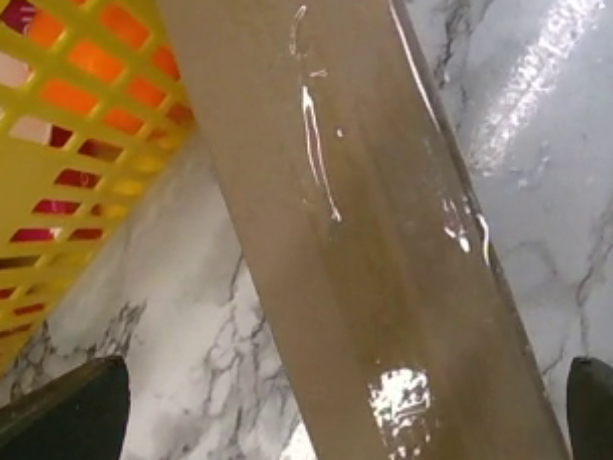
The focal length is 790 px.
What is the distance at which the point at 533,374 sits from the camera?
0.624ft

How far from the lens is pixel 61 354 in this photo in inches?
16.74

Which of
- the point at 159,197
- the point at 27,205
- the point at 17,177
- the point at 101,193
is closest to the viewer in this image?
the point at 17,177

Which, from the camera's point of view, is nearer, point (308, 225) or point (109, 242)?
point (308, 225)

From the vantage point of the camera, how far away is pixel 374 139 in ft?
0.658

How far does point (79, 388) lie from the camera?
12.8 centimetres

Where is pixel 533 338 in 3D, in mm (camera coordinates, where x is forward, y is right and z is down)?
(366, 109, 52)

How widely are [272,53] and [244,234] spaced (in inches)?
1.86

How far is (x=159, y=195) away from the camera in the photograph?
414mm

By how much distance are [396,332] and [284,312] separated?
3.0 centimetres

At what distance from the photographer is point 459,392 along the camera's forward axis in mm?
193

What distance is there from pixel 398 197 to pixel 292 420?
223 millimetres

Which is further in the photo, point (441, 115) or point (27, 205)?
point (27, 205)

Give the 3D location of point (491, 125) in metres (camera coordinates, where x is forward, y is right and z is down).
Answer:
(0.374, 0.089, -0.050)

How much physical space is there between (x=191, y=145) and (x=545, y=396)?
263 millimetres

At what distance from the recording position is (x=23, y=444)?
10.8cm

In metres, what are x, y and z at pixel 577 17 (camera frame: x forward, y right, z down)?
(0.366, 0.128, -0.100)

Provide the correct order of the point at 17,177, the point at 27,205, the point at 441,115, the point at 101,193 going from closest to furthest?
the point at 441,115
the point at 17,177
the point at 27,205
the point at 101,193

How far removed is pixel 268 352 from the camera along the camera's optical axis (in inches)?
15.66

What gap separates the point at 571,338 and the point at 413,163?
204mm

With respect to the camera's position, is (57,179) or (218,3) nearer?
(218,3)

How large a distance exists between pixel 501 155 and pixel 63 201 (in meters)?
0.198

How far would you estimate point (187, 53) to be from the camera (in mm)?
214
